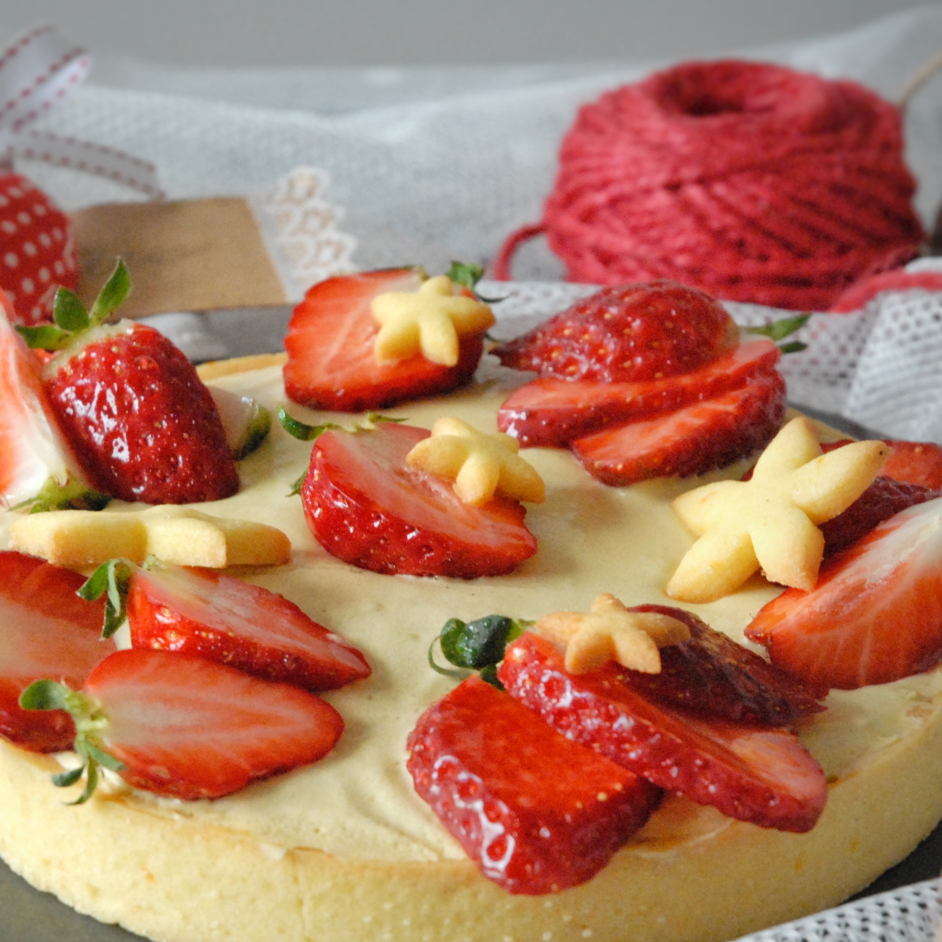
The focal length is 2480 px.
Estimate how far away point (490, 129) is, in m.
0.65
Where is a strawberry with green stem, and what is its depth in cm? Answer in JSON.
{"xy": [186, 723], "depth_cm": 33.8}
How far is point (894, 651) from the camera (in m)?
0.36
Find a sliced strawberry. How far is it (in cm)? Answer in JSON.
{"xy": [671, 739], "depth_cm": 32.9}
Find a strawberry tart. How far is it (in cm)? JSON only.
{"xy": [439, 632], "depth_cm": 36.5}
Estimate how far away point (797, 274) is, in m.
0.53
